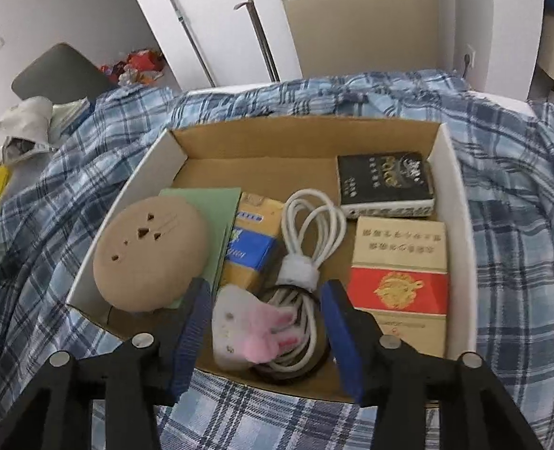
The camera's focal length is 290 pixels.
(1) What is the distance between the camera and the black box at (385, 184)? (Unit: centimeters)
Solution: 18.4
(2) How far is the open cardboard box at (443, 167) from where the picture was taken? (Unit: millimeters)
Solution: 174
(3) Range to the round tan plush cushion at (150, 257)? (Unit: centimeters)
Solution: 15.9
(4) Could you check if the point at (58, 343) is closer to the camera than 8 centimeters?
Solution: No.
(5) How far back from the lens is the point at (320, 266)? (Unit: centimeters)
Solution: 17.7
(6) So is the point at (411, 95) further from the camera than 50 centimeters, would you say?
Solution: No.
